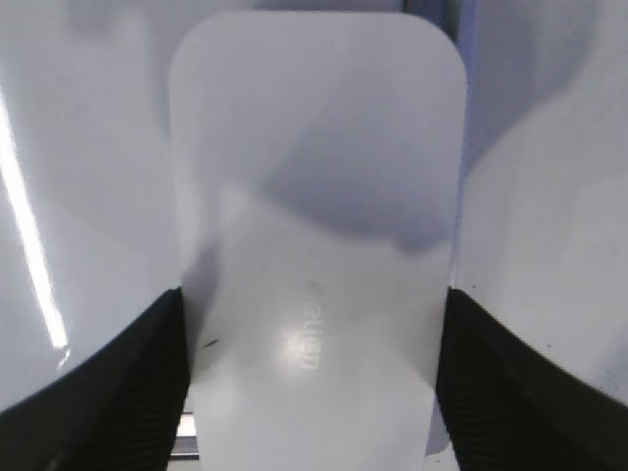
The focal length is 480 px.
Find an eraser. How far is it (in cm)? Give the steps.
Pixel: (316, 246)
Endpoints: (197, 241), (451, 241)
Size in the image = 451 - 197 = 254 px
Actual size: about 5.5 cm
Depth = focal length * actual size / size in the image = 480 * 5.5 / 254 = 10.4 cm
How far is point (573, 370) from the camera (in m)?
0.18
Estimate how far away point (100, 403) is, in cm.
7.3
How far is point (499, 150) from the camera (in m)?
0.14
